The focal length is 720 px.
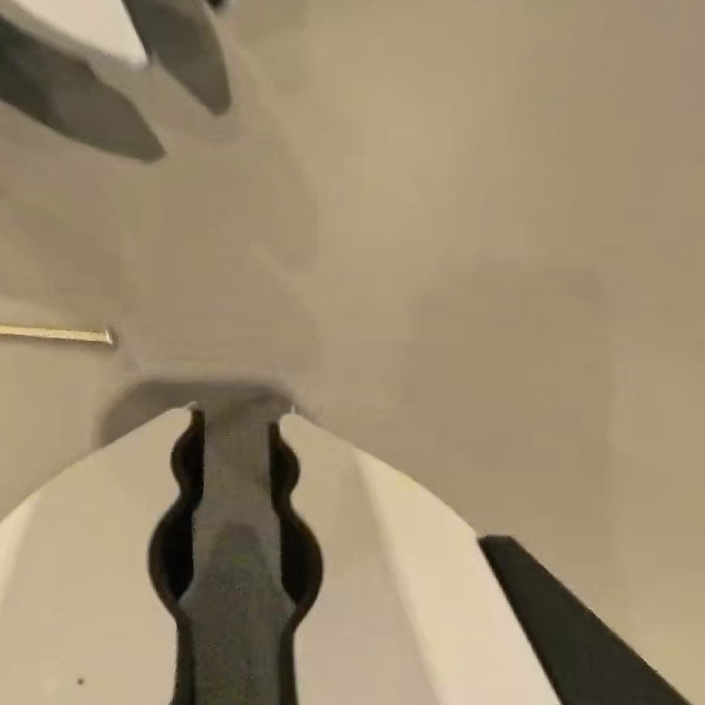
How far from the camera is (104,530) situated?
88 millimetres

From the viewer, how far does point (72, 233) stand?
182mm

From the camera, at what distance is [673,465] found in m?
0.194

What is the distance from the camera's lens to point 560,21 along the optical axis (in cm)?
26.7

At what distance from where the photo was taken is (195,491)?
11.4 centimetres

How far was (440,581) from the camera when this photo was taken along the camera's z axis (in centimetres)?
8.6

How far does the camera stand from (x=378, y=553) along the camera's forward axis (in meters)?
0.089
